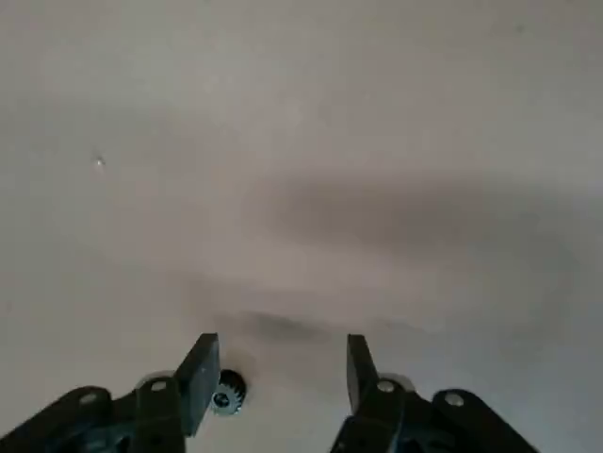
Relative to where the gripper currently aims, the little toothed wheel at pixel 227,394 lies 3.2 cm to the left and 4.0 cm down.
The distance between the lens and the little toothed wheel at pixel 227,394 is 19.3 cm.
